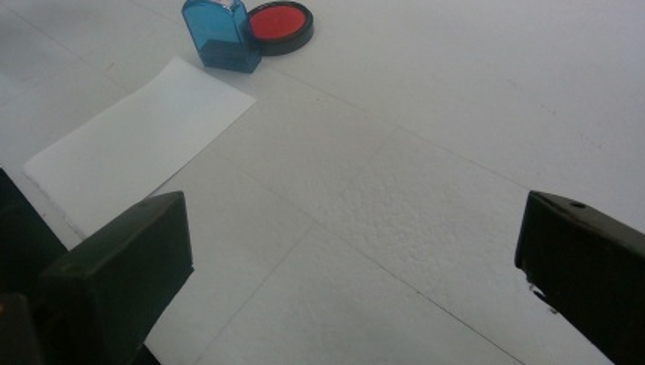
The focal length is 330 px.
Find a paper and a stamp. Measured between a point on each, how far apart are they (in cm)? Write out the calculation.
Paper: pixel (137, 143), depth ≈ 24.9 cm
Stamp: pixel (219, 35), depth ≈ 26.2 cm
Gap in the image plane ≈ 10.5 cm
Depth gap = 26.2 - 24.9 = 1.3 cm
Distance = √(gap in the image plane² + depth gap²) = √(10.5² + 1.3²) = 10.6 cm
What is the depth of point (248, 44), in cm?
27.0
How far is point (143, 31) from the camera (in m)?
0.34
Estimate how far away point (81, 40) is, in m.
0.34
